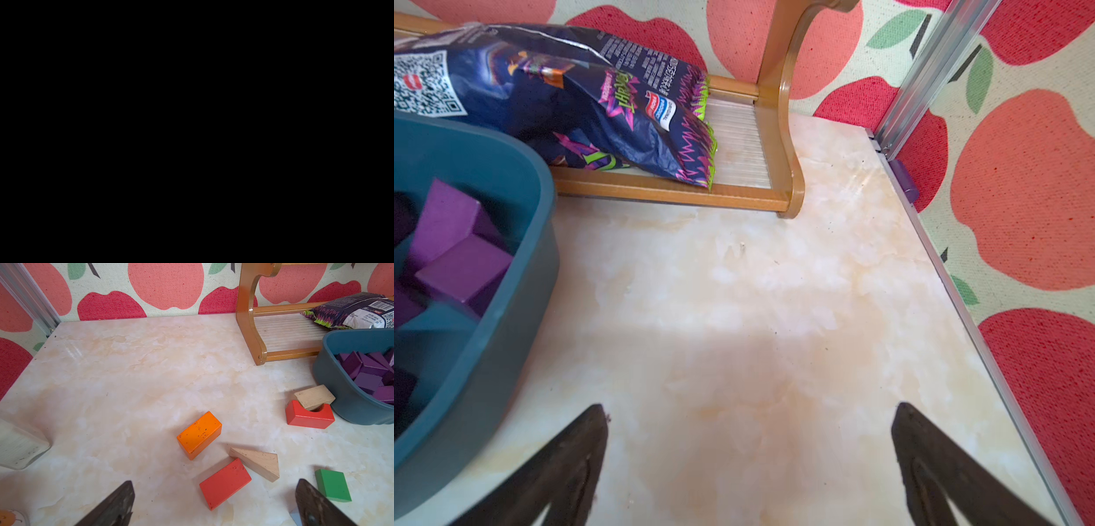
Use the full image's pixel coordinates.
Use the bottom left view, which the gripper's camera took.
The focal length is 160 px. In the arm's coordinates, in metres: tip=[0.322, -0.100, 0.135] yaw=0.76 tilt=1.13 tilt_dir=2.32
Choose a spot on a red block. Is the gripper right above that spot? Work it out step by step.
Red block: at (224, 482)
Spot straight below the gripper: (211, 506)
Offset right in the picture ≈ 0.016 m
Offset up in the picture ≈ 0.023 m
Picture right, in the arm's axes = (cos(yaw), sin(yaw)) = (cos(0.76), sin(0.76)) = (0.725, 0.689)
Picture up, in the arm's axes = (-sin(yaw), cos(yaw)) = (-0.689, 0.725)
Move = offset right · picture right + offset up · picture up = 0.016 · (0.725, 0.689) + 0.023 · (-0.689, 0.725) = (-0.004, 0.028) m
Target = tip + move = (0.322, -0.100) + (-0.004, 0.028) = (0.318, -0.072) m
Distance to move = √((-0.004)² + 0.028²) = 0.028 m
Lined up (within 0.02 m)? 0.028 ≥ 0.02, so no
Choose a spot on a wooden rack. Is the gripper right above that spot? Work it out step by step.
Wooden rack: at (245, 318)
Spot straight below the gripper: (211, 506)
Offset right in the picture ≈ 0.078 m
Offset up in the picture ≈ 0.337 m
Picture right, in the arm's axes = (cos(yaw), sin(yaw)) = (cos(0.76), sin(0.76)) = (0.725, 0.689)
Picture up, in the arm's axes = (-sin(yaw), cos(yaw)) = (-0.689, 0.725)
Move = offset right · picture right + offset up · picture up = 0.078 · (0.725, 0.689) + 0.337 · (-0.689, 0.725) = (-0.176, 0.298) m
Target = tip + move = (0.322, -0.100) + (-0.176, 0.298) = (0.146, 0.198) m
Distance to move = √((-0.176)² + 0.298²) = 0.346 m
Lined up (within 0.02 m)? 0.346 ≥ 0.02, so no
